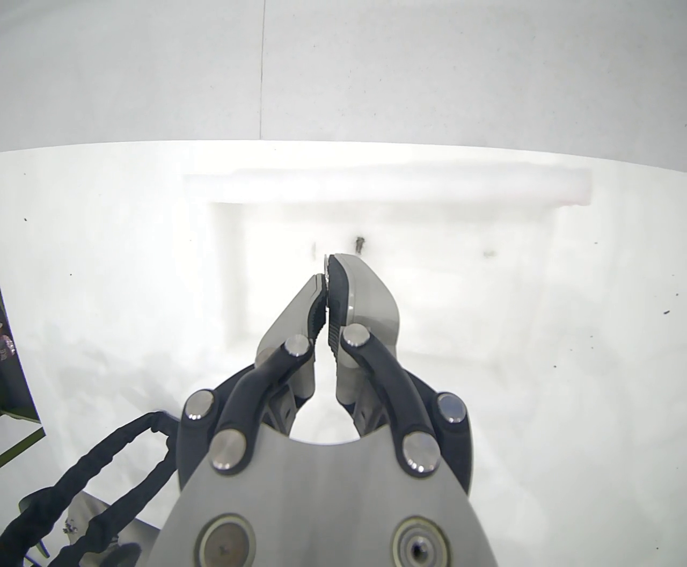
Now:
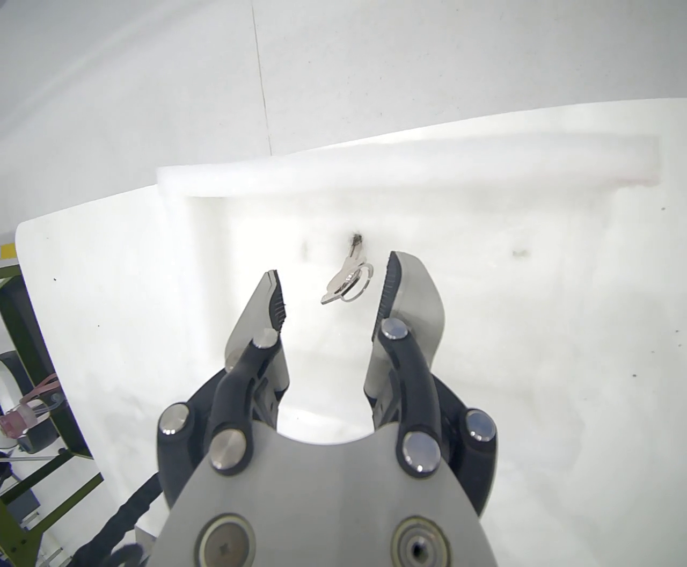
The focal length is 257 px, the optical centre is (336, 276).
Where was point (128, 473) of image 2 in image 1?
[77, 432]
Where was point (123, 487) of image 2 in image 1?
[69, 447]
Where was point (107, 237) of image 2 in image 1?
[100, 183]
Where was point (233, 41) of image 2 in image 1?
[239, 5]
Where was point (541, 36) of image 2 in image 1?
[529, 75]
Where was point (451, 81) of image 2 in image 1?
[444, 99]
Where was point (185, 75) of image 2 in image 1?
[181, 28]
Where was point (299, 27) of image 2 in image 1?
[310, 9]
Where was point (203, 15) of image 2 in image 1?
out of view
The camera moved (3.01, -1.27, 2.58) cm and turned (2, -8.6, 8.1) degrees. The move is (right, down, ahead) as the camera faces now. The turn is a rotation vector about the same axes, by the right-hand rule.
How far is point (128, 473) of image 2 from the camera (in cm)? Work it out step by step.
Match in image 1: (77, 432)
Lens distortion: too large to triangulate
Depth by eye ≈ 39.2 cm
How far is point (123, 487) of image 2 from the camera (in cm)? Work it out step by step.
Match in image 1: (69, 447)
Lens distortion: too large to triangulate
Depth by eye ≈ 41.9 cm
